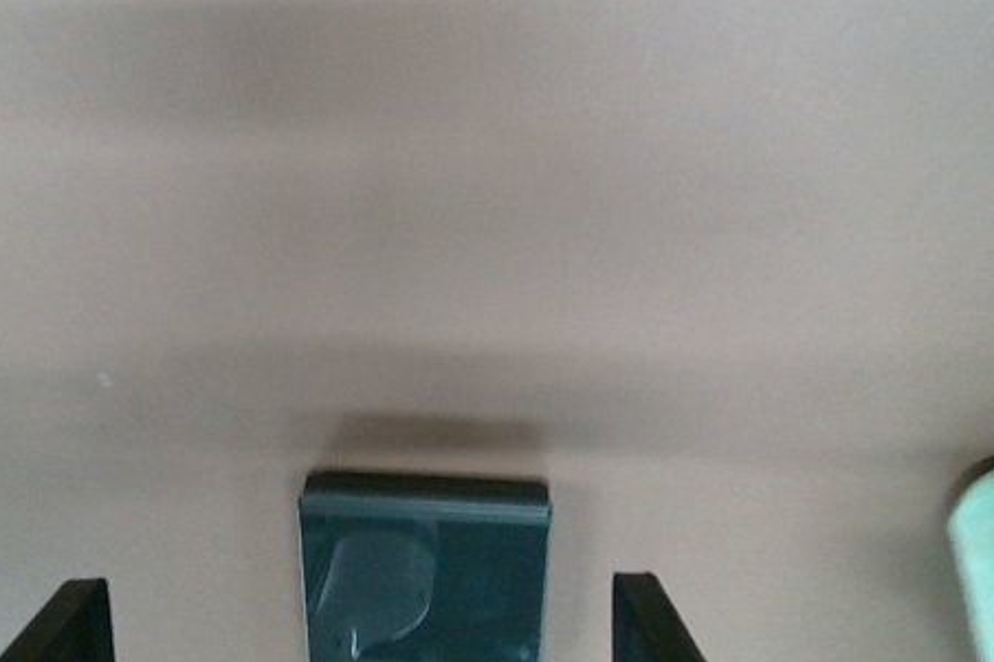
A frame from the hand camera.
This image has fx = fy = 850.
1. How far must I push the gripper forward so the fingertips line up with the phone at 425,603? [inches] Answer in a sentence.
Moving straight along its axis, the tool tip reaches the level of the phone at 425,603 after 3.0 in.
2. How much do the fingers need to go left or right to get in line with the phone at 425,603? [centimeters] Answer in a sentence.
The left/right displacement of the phone at 425,603 relative to the tool tip is 1.3 cm right.
